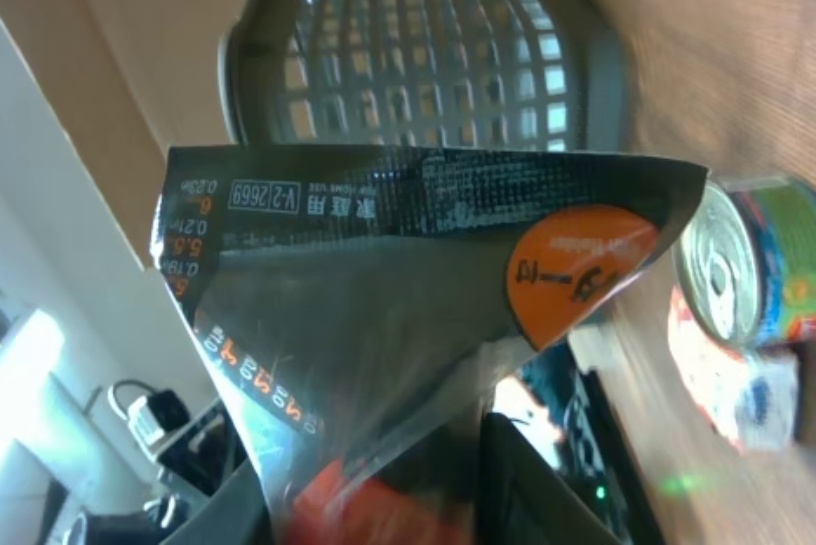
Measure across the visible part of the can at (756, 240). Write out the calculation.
True size ≈ 6.6 cm
Edges: (749, 180), (768, 345)
Size in pixels = √((768 − 749)² + (345 − 180)²) = 166 px
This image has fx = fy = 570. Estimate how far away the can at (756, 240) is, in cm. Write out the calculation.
Distance = focal length × true size ÷ size in pixels = 570 × 6.6 ÷ 166 = 22.7 cm
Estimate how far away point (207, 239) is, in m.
0.078
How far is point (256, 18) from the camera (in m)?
0.439
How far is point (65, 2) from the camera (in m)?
0.778
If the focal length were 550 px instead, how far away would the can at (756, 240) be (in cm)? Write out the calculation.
Distance = focal length × true size ÷ size in pixels = 550 × 6.6 ÷ 166 = 21.9 cm
